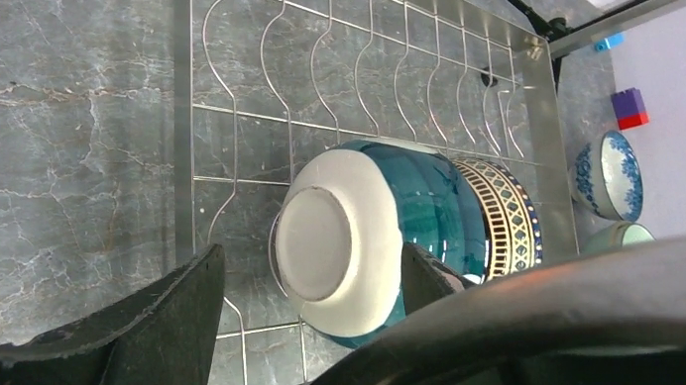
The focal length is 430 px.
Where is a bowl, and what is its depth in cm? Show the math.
Location: (598, 160)
Edge pixels: (599, 139), (611, 218)
Size in the image = √((611 − 599)² + (218 − 139)²) = 80 px
True size ≈ 9.7 cm
Distance = focal length × true size / size in the image = 430 × 9.7 / 80 = 52.1 cm
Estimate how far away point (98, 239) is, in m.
0.239
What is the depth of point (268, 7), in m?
0.330
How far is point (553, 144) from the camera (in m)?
0.549
